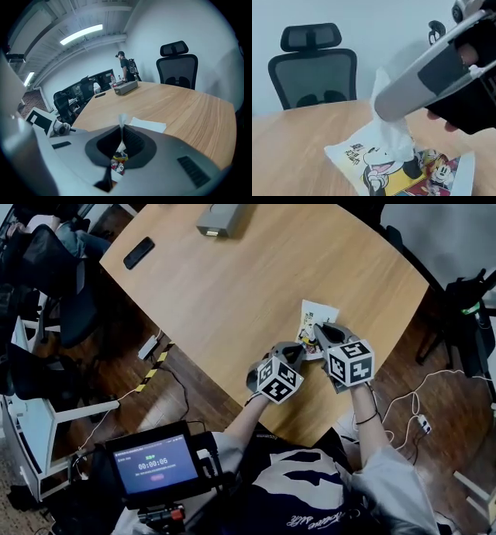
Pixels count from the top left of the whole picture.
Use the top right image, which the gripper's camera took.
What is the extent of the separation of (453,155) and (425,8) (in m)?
1.533

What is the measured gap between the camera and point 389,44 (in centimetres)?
136.6

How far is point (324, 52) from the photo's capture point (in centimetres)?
94.6

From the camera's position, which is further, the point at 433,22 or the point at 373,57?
the point at 373,57

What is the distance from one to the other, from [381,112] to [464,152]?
0.150 meters

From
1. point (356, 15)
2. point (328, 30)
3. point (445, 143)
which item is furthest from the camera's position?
point (356, 15)

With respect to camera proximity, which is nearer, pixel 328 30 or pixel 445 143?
pixel 445 143

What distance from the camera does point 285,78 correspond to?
0.842m

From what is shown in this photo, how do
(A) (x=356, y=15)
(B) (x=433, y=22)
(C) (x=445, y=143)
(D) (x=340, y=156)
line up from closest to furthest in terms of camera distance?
(D) (x=340, y=156)
(C) (x=445, y=143)
(B) (x=433, y=22)
(A) (x=356, y=15)

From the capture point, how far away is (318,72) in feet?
3.011

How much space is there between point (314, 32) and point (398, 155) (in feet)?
3.359

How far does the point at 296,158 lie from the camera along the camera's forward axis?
0.217m

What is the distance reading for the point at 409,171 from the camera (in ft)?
0.337

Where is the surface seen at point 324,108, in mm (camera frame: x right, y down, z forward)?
(-182, 35, 537)

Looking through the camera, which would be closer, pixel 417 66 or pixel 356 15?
pixel 417 66

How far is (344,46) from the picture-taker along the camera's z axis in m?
1.350

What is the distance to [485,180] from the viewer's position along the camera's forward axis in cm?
11.2

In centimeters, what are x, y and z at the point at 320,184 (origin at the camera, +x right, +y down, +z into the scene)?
(-7.0, 9.8, 15.1)

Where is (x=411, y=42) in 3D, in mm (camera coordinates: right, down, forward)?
(342, -545, 1369)

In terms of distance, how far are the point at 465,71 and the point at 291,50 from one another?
1002 millimetres

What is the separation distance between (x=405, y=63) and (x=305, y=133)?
4.076 feet

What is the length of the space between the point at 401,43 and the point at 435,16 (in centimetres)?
44.7

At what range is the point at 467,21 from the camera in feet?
0.266
